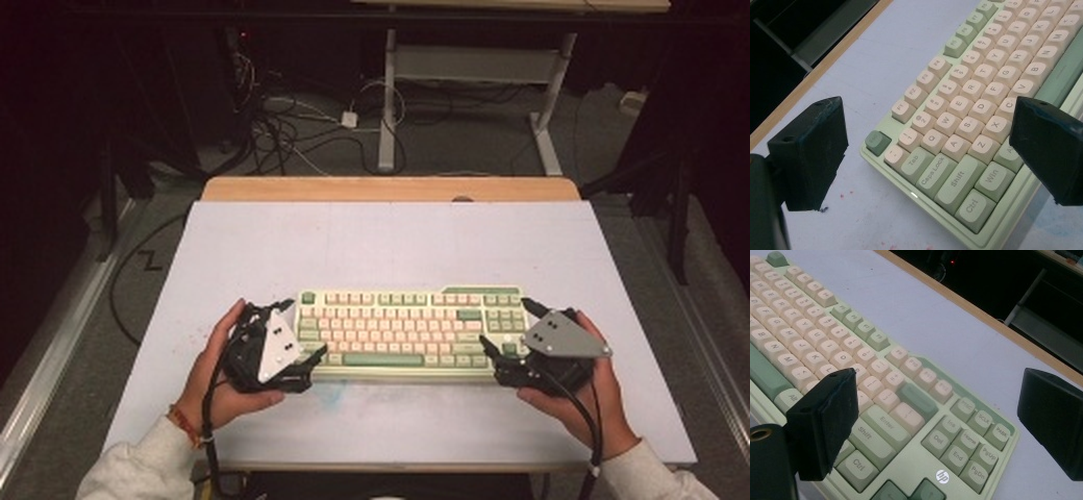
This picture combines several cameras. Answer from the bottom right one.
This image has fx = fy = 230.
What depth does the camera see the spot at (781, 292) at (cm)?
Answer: approximately 25 centimetres
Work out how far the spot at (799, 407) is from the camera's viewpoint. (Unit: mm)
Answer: approximately 67 millimetres
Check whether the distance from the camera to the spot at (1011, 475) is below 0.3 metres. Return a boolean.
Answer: true
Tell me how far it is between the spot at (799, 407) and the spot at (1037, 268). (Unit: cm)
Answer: approximately 169 centimetres
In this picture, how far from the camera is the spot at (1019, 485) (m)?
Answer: approximately 0.21 metres
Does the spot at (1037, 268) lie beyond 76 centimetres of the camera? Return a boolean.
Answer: true
